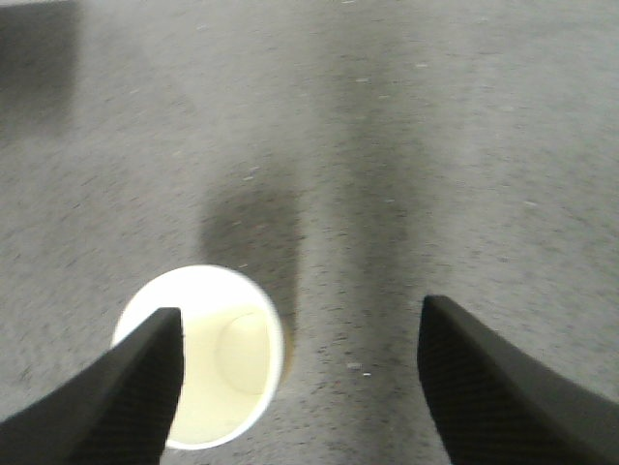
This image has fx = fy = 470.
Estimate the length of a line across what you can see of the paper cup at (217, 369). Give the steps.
Actual size ≈ 9.2 cm
Endpoints: (164, 273), (249, 427)
Apparent size = √((249 - 164)² + (427 - 273)²) = 176 px
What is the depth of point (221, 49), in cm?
45.7
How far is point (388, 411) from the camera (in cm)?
33.9
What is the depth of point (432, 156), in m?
0.393
